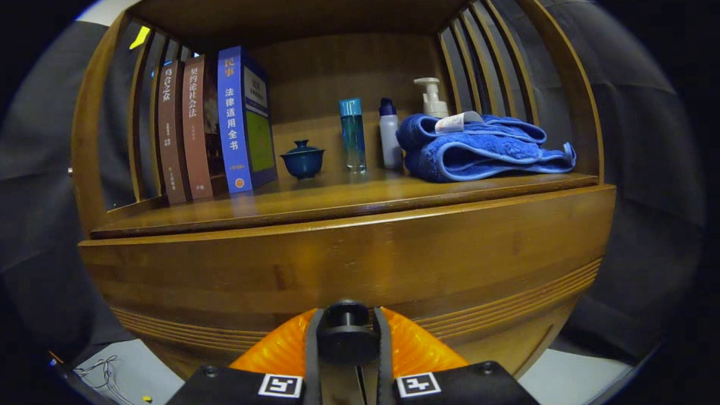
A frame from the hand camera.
point [293, 80] depth (from camera) ... 453 mm
more distant of point [217, 177] / point [279, 234] ... point [217, 177]
closest between point [226, 225] and point [324, 29] ... point [226, 225]
point [217, 177] → point [226, 225] length ... 238 mm
distance point [279, 234] to point [414, 171] ... 190 mm
